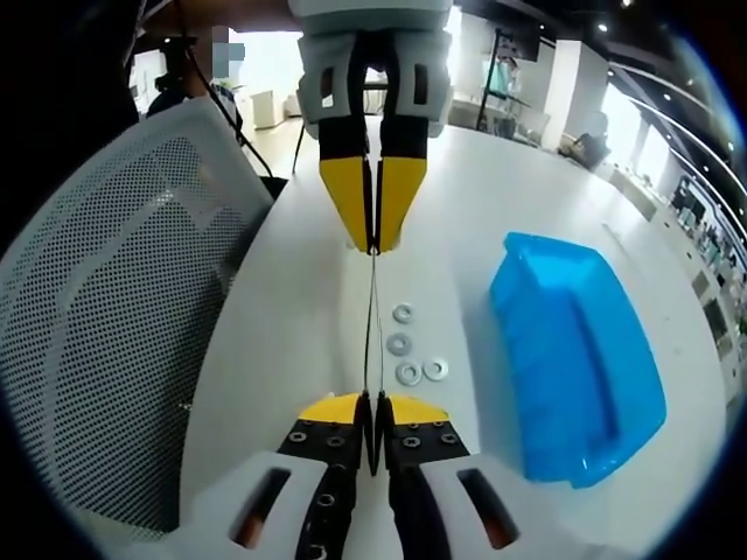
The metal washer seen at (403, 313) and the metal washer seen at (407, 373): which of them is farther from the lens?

metal washer seen at (403, 313)

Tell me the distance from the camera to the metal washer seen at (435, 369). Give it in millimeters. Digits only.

143

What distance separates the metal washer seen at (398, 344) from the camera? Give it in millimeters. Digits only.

153

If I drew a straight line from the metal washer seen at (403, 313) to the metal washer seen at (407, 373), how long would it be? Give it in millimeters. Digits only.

44

